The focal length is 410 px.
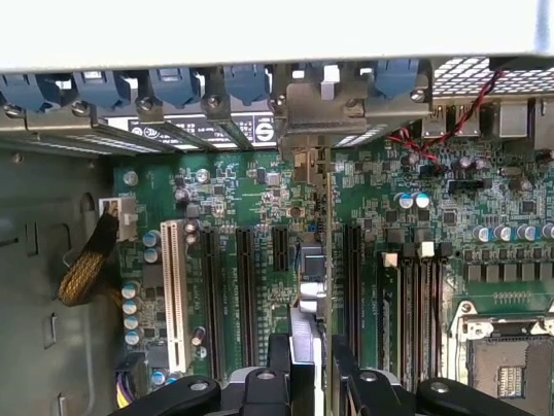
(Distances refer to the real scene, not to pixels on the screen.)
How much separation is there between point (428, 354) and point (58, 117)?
0.224m

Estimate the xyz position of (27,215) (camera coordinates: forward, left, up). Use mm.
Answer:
(166, 103, -3)

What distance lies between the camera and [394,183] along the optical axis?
0.232 metres

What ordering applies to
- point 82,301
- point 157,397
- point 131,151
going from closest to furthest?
point 157,397, point 82,301, point 131,151

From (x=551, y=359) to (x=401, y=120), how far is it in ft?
0.654

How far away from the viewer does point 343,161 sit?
232mm

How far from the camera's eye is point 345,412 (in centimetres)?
10.8

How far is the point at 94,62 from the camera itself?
81 millimetres

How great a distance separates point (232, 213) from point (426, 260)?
4.39 inches

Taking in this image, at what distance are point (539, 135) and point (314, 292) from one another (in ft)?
0.478

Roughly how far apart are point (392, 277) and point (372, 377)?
0.441 feet

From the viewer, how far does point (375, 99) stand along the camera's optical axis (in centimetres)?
12.1

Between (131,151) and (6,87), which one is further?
(131,151)

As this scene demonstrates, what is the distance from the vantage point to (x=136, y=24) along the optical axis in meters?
0.080

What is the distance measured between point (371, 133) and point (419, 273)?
110mm

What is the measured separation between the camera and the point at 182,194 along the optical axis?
0.223m

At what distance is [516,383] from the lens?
23.6 cm

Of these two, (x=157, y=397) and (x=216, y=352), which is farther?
(x=216, y=352)

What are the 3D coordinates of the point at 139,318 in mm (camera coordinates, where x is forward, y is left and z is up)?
(236, 81, -65)

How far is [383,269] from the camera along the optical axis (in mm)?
234

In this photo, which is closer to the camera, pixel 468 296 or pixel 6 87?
pixel 6 87

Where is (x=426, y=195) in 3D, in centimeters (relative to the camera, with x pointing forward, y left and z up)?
(22.4, -8.3, 0.7)

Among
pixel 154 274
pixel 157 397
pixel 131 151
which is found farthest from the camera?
pixel 154 274
